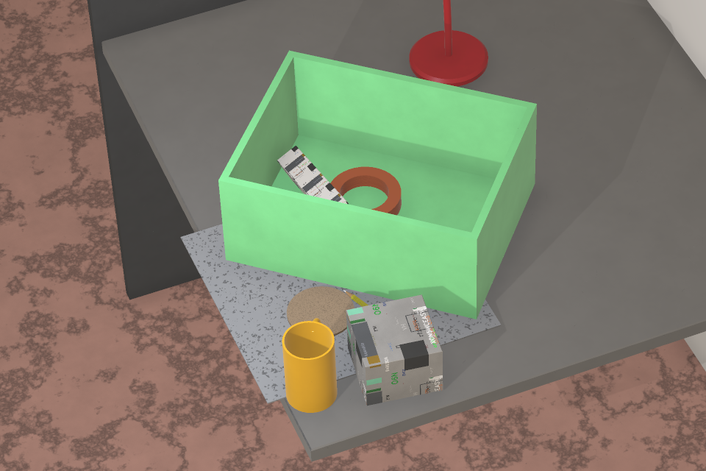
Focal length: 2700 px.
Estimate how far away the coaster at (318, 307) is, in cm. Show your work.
Actual size ≈ 8.7 cm
Edges: (290, 301), (346, 314)
Size in the image = √((346 - 290)² + (314 - 301)²) = 57 px
Depth = focal length × actual size / size in the image = 2700 × 8.7 / 57 = 412.1 cm
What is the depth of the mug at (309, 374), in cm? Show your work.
Actual size ≈ 13.3 cm
Edges: (307, 321), (312, 412)
Size in the image = √((312 - 307)² + (412 - 321)²) = 91 px
Depth = focal length × actual size / size in the image = 2700 × 13.3 / 91 = 394.6 cm
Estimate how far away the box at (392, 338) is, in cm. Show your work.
Actual size ≈ 14.2 cm
Edges: (385, 301), (405, 397)
Size in the image = √((405 - 385)² + (397 - 301)²) = 98 px
Depth = focal length × actual size / size in the image = 2700 × 14.2 / 98 = 391.2 cm
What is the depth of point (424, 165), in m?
4.234
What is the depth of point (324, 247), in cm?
401.2
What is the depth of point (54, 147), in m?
5.201
